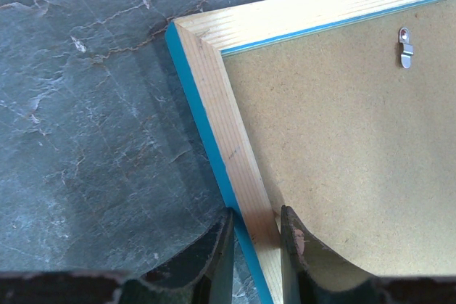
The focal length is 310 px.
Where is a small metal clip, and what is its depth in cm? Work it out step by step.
Position in the image: (404, 33)
Opposite edges: (404, 27), (408, 68)
Span in the image = √((408 - 404)² + (68 - 27)²) = 41 px
Physical span ≈ 2.3 cm
Depth = focal length · physical span / span in the image = 310 · 2.3 / 41 = 17.4 cm
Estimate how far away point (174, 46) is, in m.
0.12
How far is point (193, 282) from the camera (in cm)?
6.4
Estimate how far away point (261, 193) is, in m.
0.14
